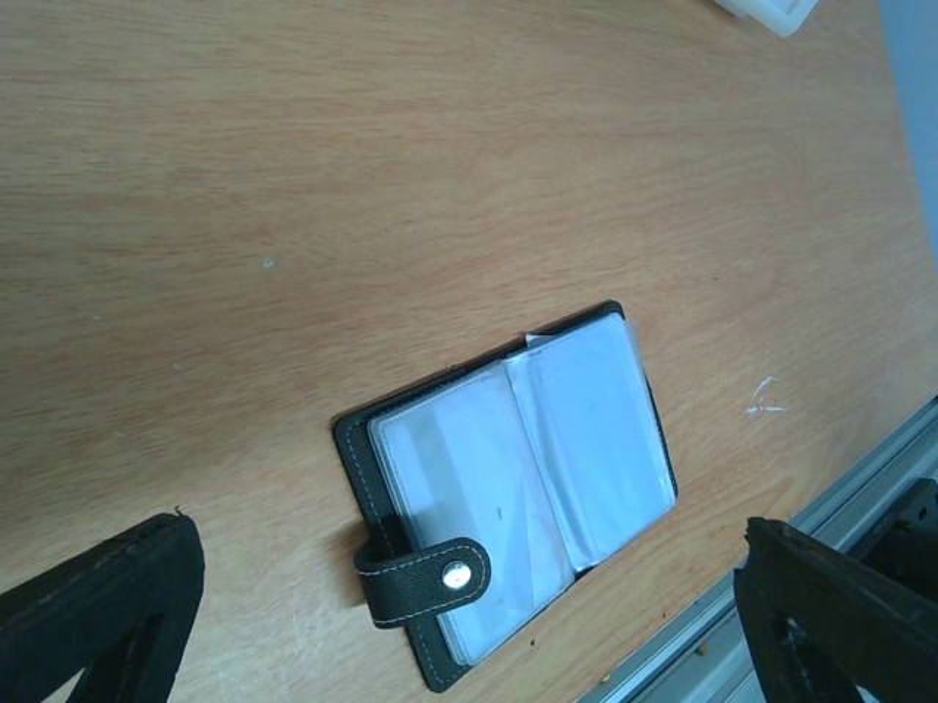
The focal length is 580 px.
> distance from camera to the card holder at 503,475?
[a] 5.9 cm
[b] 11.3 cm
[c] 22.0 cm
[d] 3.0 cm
[c]
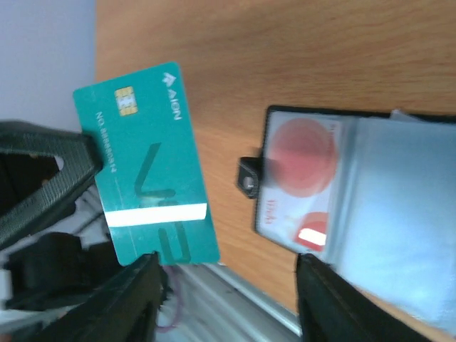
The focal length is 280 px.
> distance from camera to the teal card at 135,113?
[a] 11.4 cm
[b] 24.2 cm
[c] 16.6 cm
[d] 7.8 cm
[a]
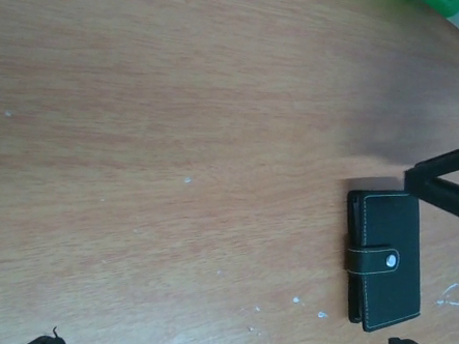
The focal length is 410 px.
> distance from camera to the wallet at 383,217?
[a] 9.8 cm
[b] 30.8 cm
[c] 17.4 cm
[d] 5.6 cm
[b]
